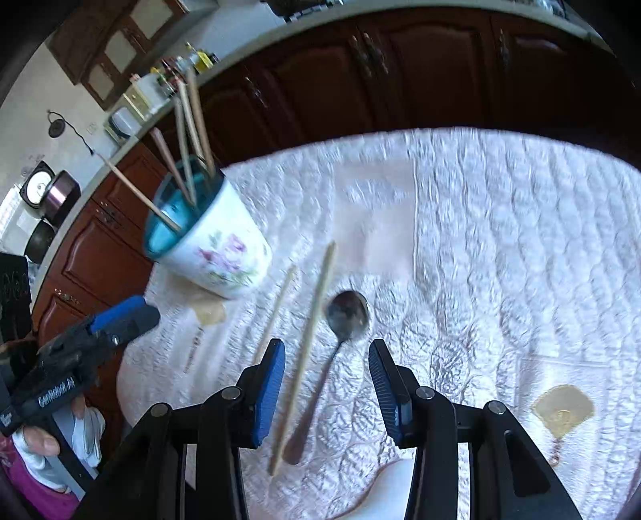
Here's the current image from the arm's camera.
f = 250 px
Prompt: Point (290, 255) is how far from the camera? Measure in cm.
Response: 28.0 centimeters

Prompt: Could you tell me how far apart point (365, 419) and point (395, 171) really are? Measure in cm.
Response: 24.1 centimeters

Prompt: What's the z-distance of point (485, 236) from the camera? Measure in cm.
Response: 19.3 centimeters

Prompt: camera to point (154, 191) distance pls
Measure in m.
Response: 1.038 meters

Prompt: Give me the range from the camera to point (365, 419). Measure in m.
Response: 0.167 meters

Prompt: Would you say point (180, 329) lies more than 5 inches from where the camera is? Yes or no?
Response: yes

